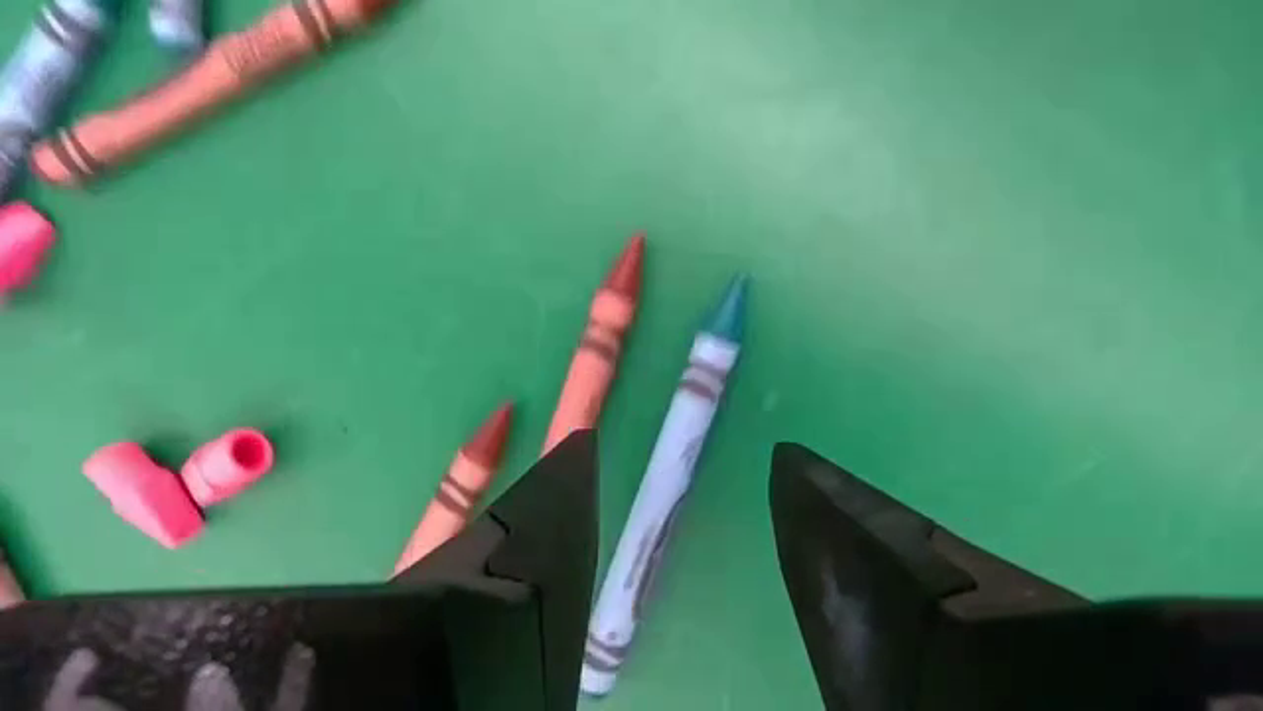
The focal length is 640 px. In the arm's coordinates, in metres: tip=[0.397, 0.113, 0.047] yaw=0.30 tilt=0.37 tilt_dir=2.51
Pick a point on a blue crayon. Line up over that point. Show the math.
Blue crayon: pixel (664, 474)
Where the gripper would land: (713, 446)
Offset right in the picture ≈ -0.009 m
Offset up in the picture ≈ -0.006 m
Picture right, in the arm's axes = (cos(yaw), sin(yaw)) = (cos(0.30), sin(0.30)) = (0.955, 0.296)
Picture up, in the arm's axes = (-sin(yaw), cos(yaw)) = (-0.296, 0.955)
Move = offset right × picture right + offset up × picture up = -0.009 × (0.955, 0.296) + (-0.006) × (-0.296, 0.955) = (-0.007, -0.008) m
Target = tip + move = (0.397, 0.113) + (-0.007, -0.008) = (0.390, 0.105) m
Distance to move = √((-0.007)² + (-0.008)²) = 0.011 m
Lined up to begin with (within 0.02 m)? 0.011 < 0.02, so yes
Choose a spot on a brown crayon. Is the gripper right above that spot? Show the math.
Brown crayon: pixel (598, 346)
Where the gripper would land: (713, 446)
Offset right in the picture ≈ -0.021 m
Offset up in the picture ≈ 0.019 m
Picture right, in the arm's axes = (cos(yaw), sin(yaw)) = (cos(0.30), sin(0.30)) = (0.955, 0.296)
Picture up, in the arm's axes = (-sin(yaw), cos(yaw)) = (-0.296, 0.955)
Move = offset right × picture right + offset up × picture up = -0.021 × (0.955, 0.296) + 0.019 × (-0.296, 0.955) = (-0.026, 0.012) m
Target = tip + move = (0.397, 0.113) + (-0.026, 0.012) = (0.371, 0.125) m
Distance to move = √((-0.026)² + 0.012²) = 0.029 m
Lined up (within 0.02 m)? 0.029 ≥ 0.02, so no
